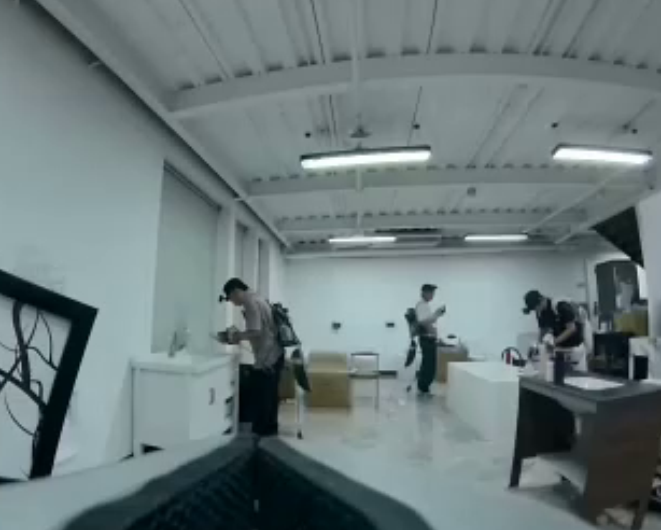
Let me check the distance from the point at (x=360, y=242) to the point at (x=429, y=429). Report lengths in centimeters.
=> Roughly 300.7 cm.
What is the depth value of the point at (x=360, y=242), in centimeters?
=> I'd estimate 536.8 cm.
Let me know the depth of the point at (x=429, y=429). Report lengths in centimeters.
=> The depth is 326.8 cm.
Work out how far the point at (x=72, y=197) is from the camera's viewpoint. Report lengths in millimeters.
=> I'd say 1486 mm.
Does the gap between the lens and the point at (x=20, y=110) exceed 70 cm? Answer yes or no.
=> yes
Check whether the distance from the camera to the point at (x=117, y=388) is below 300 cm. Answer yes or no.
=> yes
